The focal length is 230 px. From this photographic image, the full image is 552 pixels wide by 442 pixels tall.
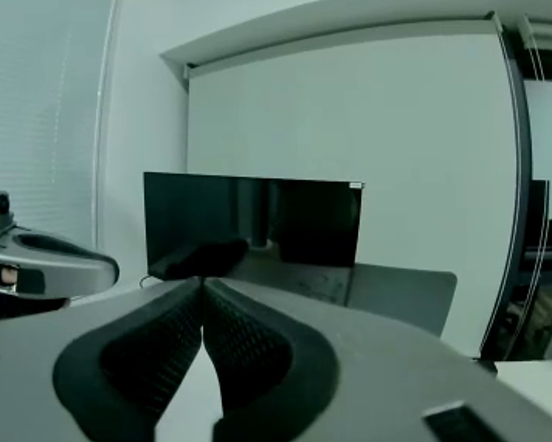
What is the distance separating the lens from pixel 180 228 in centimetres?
66.8

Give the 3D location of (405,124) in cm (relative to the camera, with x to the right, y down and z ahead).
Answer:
(44.4, -28.9, 73.7)

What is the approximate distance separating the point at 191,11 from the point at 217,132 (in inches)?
23.54

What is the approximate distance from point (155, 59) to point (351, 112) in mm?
901

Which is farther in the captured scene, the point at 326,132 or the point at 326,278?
the point at 326,132

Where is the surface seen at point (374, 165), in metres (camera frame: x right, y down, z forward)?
(0.336, -0.173, 0.793)

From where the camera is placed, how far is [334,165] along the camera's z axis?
836 mm

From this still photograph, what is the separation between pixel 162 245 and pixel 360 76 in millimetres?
890

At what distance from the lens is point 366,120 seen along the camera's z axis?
0.77 m

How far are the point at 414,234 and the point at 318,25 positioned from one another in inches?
31.78

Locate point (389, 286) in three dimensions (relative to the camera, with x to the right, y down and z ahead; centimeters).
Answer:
(29.3, 17.1, 62.5)

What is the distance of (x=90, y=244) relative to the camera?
2.468 feet

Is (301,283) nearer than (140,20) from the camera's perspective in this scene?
Yes

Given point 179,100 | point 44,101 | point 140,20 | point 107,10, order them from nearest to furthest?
point 44,101
point 107,10
point 140,20
point 179,100

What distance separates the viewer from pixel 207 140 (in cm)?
99.5

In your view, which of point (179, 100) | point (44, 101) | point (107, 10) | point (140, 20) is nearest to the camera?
point (44, 101)

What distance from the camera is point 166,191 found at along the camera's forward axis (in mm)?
651

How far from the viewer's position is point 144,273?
3.364ft

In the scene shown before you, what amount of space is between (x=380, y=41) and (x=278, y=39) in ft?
1.31

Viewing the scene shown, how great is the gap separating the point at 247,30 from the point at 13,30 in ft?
2.88

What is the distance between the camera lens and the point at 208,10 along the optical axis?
2.345 ft

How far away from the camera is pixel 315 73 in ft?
2.58
